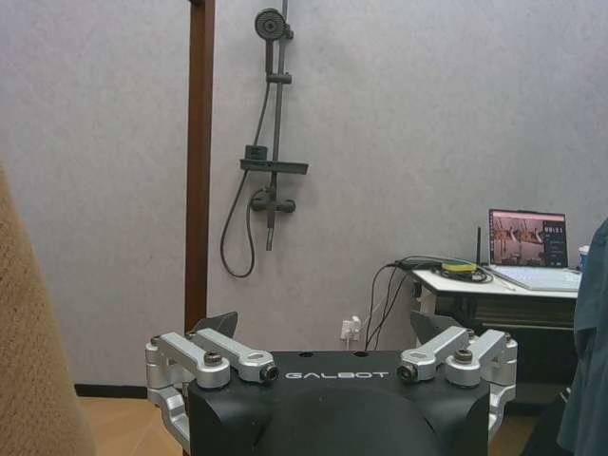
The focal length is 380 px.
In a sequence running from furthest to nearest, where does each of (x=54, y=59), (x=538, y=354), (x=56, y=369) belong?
(x=54, y=59) > (x=538, y=354) > (x=56, y=369)

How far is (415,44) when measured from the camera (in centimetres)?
157.6

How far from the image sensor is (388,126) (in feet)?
5.300

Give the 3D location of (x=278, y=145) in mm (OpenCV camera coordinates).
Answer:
(-113, -375, 1615)

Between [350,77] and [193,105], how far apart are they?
987mm

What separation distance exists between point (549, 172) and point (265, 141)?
1266 mm

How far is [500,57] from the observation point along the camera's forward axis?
1.592 metres

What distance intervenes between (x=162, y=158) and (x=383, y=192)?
3.162ft

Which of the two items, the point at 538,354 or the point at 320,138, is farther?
the point at 320,138

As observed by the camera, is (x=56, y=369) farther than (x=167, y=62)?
No

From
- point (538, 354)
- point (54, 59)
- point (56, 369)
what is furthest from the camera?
point (54, 59)

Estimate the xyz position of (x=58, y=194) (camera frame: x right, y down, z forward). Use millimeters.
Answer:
(-1066, -167, 1610)

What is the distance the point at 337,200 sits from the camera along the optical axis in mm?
1649

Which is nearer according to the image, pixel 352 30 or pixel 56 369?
pixel 56 369

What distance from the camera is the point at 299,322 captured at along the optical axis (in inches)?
67.37

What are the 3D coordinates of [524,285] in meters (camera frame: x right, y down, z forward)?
(0.746, 0.179, 1.265)

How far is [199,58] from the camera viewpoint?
77.2 cm

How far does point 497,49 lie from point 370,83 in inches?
22.19

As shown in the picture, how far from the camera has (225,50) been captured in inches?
61.29

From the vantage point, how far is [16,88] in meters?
1.554

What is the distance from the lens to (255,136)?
159.7 cm

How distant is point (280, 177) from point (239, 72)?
0.466 m

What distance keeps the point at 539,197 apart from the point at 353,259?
879mm
